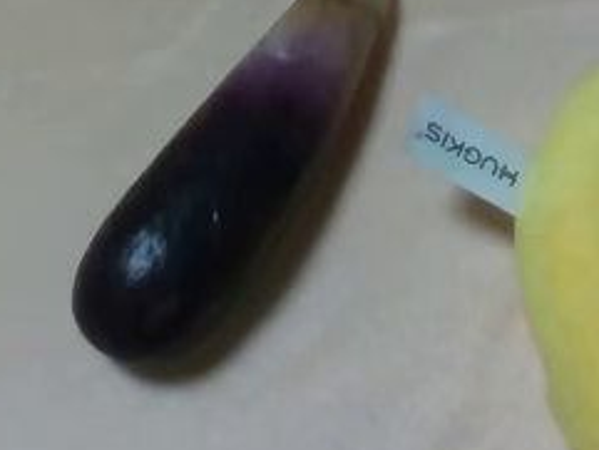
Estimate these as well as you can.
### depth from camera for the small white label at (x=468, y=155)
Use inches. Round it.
16in

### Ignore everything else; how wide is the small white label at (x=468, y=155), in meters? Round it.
0.02m

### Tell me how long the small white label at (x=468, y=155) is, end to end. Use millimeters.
34mm

